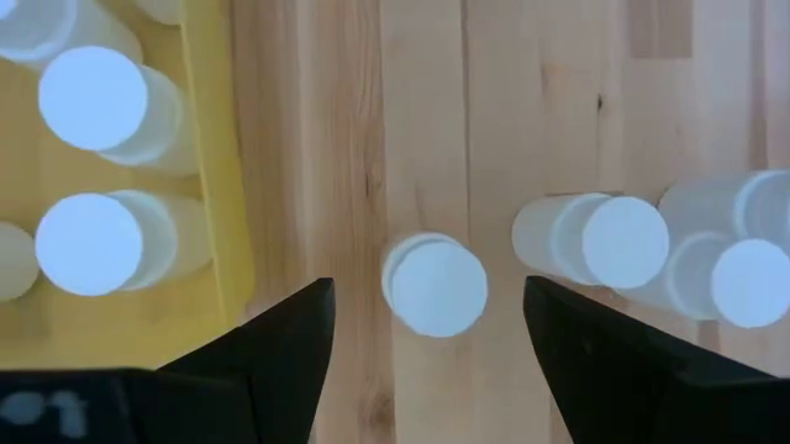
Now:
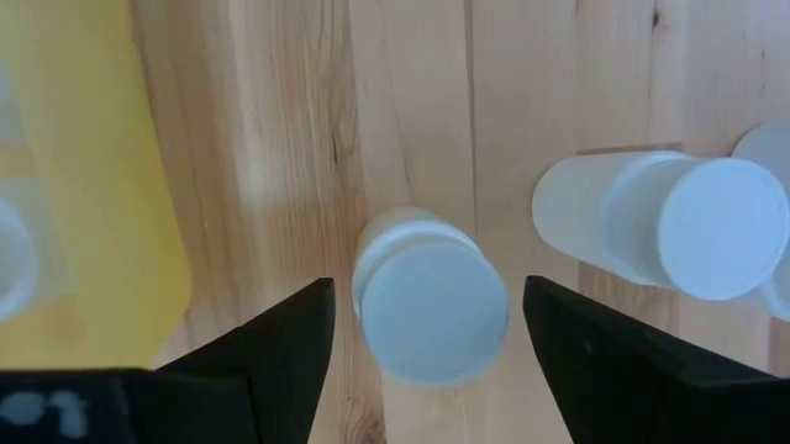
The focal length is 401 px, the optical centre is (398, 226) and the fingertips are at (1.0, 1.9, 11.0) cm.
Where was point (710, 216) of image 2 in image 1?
[617, 232]
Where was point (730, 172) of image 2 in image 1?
[628, 206]
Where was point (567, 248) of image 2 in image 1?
[535, 263]
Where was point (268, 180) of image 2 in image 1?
[317, 205]
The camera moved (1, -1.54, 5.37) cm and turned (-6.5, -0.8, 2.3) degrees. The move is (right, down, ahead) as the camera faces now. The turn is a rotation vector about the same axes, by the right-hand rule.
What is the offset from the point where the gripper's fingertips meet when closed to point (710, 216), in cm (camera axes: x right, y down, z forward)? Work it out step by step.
Match in image 1: (617, 232)
Lens distortion: small
Corrected for the turn = (617, 232) rotated by (6.5, 0.8, -2.3) degrees = (625, 177)
Parallax in x = 625 − 710 = -85 px
Pixels from centre = 625 − 398 = 227 px
Depth = (focal length × move right − pixels from centre × move ahead) ÷ parallax = (401 × 1 − 227 × 5.37) ÷ (-85) = (401 − 1218.99) ÷ (-85) = -817.99 ÷ (-85) = 9.6 cm
Right of the camera = (x − centre x) × depth ÷ focal length = (710 − 398) × 9.6 ÷ 401 = 7.5 cm
Down from the camera = (y − centre y) × depth ÷ focal length = (216 − 226) × 9.6 ÷ 401 = -0.2 cm
From the fingertips = (right, down, depth) − fingertips = (7.5, -0.2, 9.6) − (1.0, 1.9, 11.0) = (6.5, -2.1, -1.4) cm
Would closing now pinch that exact spot? no
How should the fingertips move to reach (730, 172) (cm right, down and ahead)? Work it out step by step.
Match in image 1: (628, 206)
Lens distortion: small
Corrected for the turn = (628, 206) rotated by (6.5, 0.8, -2.3) degrees = (637, 150)
Parallax in x = 637 − 730 = -93 px
Pixels from centre = 637 − 398 = 239 px
Depth = (focal length × move right − pixels from centre × move ahead) ÷ parallax = (401 × 1 − 239 × 5.37) ÷ (-93) = (401 − 1283.43) ÷ (-93) = -882.43 ÷ (-93) = 9.5 cm
Right of the camera = (x − centre x) × depth ÷ focal length = (730 − 398) × 9.5 ÷ 401 = 7.9 cm
Down from the camera = (y − centre y) × depth ÷ focal length = (172 − 226) × 9.5 ÷ 401 = -1.3 cm
From the fingertips = (right, down, depth) − fingertips = (7.9, -1.3, 9.5) − (1.0, 1.9, 11.0) = (6.9, -3.2, -1.5) cm
Would closing now pinch that exact spot? no
